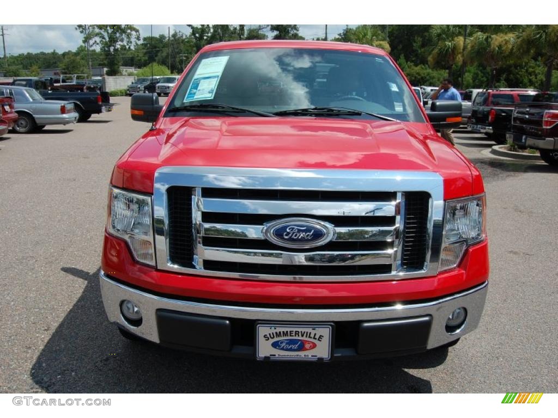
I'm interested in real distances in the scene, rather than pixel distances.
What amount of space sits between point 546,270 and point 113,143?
38.3 ft

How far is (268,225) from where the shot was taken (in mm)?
2318

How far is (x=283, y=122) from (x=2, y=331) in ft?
7.69

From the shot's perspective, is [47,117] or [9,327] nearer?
[9,327]

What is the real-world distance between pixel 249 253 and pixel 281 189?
0.35 meters

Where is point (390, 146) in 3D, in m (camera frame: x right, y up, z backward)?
(0.58, 0.33, -2.69)

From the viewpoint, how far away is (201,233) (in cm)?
238

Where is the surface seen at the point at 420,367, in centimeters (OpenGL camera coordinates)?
(87, -97, -316)

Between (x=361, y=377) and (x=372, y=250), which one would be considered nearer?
(x=372, y=250)

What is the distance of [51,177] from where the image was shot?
9.09 meters

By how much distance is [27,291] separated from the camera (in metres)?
4.10

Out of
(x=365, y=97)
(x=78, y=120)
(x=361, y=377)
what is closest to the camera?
(x=361, y=377)

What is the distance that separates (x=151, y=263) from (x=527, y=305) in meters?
3.07

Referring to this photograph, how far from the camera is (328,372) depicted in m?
3.05

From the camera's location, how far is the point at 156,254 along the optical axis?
2434mm

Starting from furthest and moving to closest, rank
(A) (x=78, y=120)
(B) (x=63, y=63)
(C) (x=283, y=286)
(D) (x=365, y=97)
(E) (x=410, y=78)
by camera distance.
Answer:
(B) (x=63, y=63), (E) (x=410, y=78), (A) (x=78, y=120), (D) (x=365, y=97), (C) (x=283, y=286)

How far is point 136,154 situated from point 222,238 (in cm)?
68

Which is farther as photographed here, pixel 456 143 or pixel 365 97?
pixel 456 143

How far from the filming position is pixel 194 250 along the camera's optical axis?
2410mm

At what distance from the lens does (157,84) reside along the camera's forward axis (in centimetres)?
4297

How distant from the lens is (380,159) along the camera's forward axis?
8.03ft

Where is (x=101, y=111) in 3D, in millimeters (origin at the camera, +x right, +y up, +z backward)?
(-6971, 3811, -20125)

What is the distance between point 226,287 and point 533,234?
16.2ft
